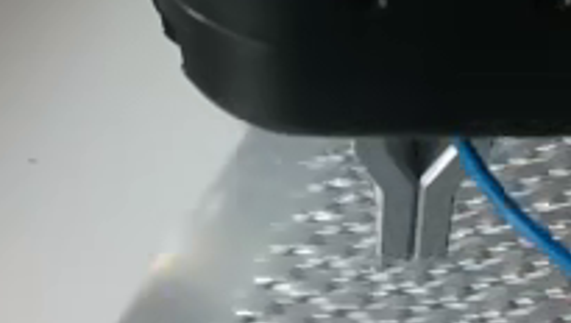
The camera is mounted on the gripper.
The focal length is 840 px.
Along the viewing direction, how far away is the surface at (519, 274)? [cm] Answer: 35.9 centimeters
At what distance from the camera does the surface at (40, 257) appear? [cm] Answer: 45.1 centimeters
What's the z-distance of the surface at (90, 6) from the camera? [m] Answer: 0.574 meters
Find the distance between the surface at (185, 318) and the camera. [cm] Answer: 39.8 centimeters
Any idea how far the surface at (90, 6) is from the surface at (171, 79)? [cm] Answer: 10.4 centimeters
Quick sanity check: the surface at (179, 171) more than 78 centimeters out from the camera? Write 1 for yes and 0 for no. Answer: 0
